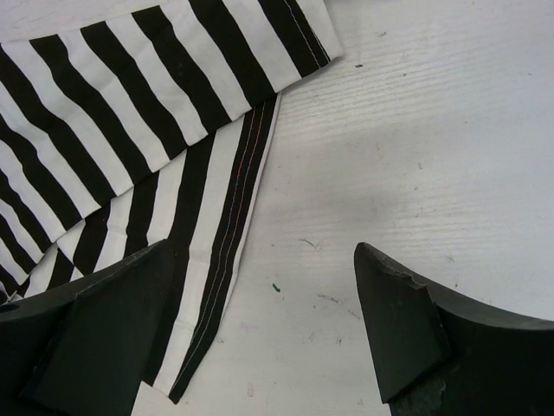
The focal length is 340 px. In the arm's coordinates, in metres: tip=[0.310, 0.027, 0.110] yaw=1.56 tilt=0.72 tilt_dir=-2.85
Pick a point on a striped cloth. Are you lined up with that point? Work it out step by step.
Striped cloth: at (108, 103)
Going straight down, the gripper lands at: (302, 209)
Error right in the image ~ -0.150 m
Error up in the image ~ 0.075 m
Image right, in the arm's axes = (cos(yaw), sin(yaw)) = (cos(1.56), sin(1.56)) = (0.011, 1.000)
Image up, in the arm's axes = (-sin(yaw), cos(yaw)) = (-1.000, 0.011)
Move = error right * image right + error up * image up = -0.150 * (0.011, 1.000) + 0.075 * (-1.000, 0.011) = (-0.077, -0.149) m
New position = tip + move = (0.310, 0.027) + (-0.077, -0.149) = (0.233, -0.122) m
Length of the move = sqrt((-0.077)**2 + (-0.149)**2) = 0.168 m
Lined up (within 0.02 m)? 0.168 >= 0.02, so no
